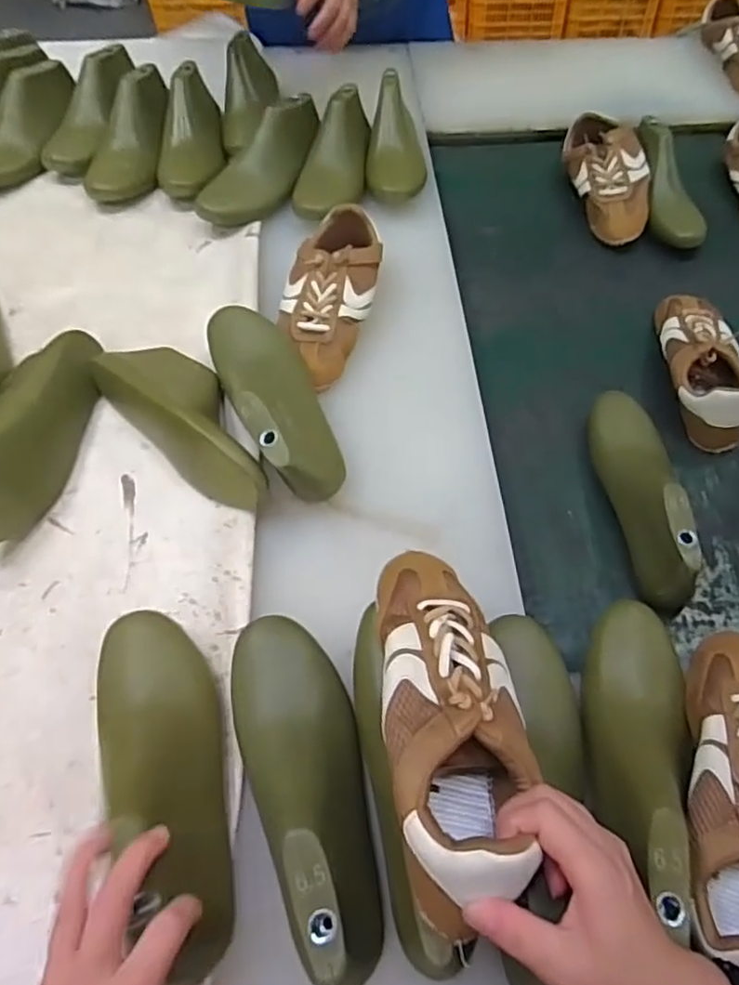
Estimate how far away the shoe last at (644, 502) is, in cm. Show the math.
Edges: (607, 391), (685, 604)
True size parallel to the image plane ≈ 21.8 cm
Apparent size = √((685 − 607)² + (604 − 391)²) = 227 px
Focal length ≈ 630 px
Depth = focal length × true size / apparent size = 630 × 21.8 / 227 = 60.5 cm
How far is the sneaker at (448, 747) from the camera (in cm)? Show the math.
Edges: (401, 554), (473, 938)
True size parallel to the image plane ≈ 24.3 cm
Apparent size = √((473 − 401)² + (938 − 554)²) = 391 px
Depth = focal length × true size / apparent size = 630 × 24.3 / 391 = 39.2 cm
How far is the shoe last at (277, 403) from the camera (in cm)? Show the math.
Edges: (227, 306), (326, 501)
True size parallel to the image plane ≈ 21.1 cm
Apparent size = √((326 − 227)² + (501 − 306)²) = 219 px
Depth = focal length × true size / apparent size = 630 × 21.1 / 219 = 60.7 cm
